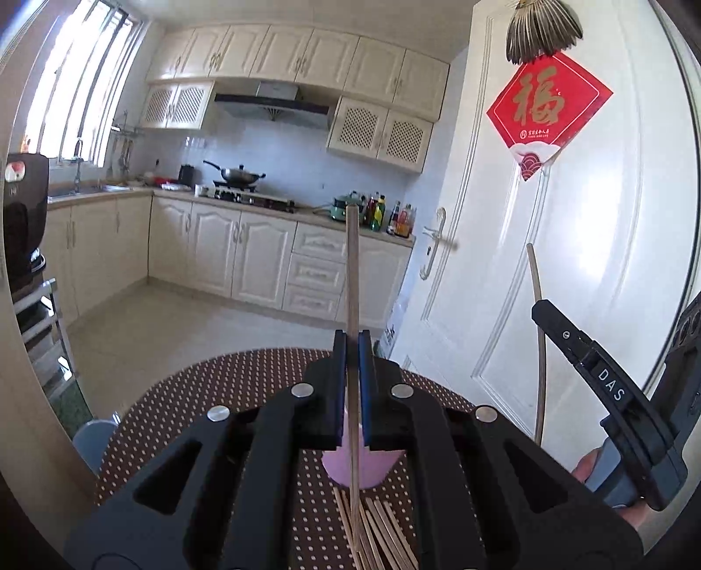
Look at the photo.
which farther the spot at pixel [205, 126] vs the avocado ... No avocado visible
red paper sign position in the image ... [547, 105]
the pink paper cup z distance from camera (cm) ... 21.3
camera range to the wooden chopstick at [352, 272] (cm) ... 13.7
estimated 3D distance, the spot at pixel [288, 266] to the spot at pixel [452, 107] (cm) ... 160.0
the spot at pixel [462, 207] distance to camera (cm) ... 76.4
